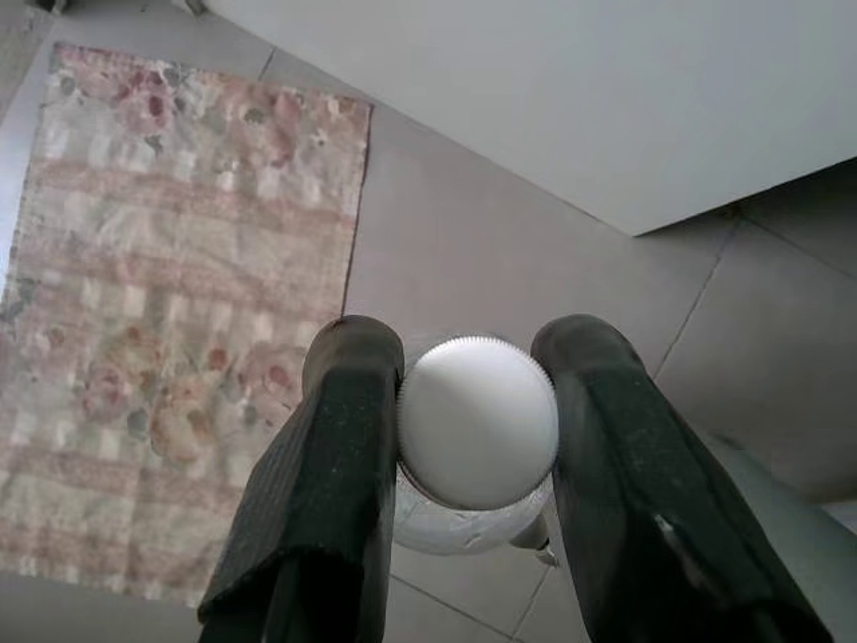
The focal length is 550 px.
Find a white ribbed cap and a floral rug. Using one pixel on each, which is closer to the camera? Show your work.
White ribbed cap: pixel (477, 417), depth ≈ 8.1 cm
Floral rug: pixel (173, 269), depth ≈ 62.8 cm
Compare the depths: 8.1 < 62.8
Closer: white ribbed cap
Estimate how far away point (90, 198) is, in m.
0.62
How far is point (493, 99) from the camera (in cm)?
46.8
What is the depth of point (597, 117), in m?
0.40
